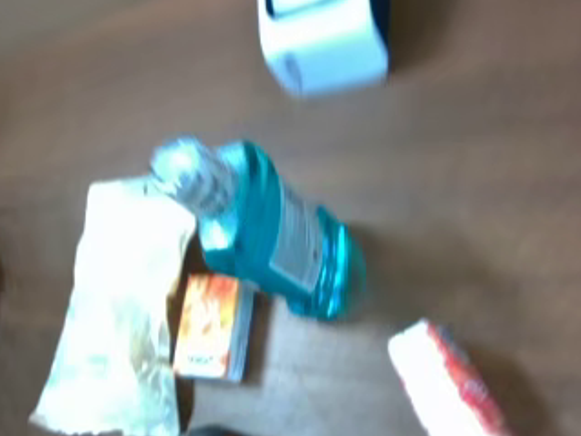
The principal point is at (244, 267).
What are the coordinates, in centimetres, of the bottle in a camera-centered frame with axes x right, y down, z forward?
(1.8, -1.5, 32.8)
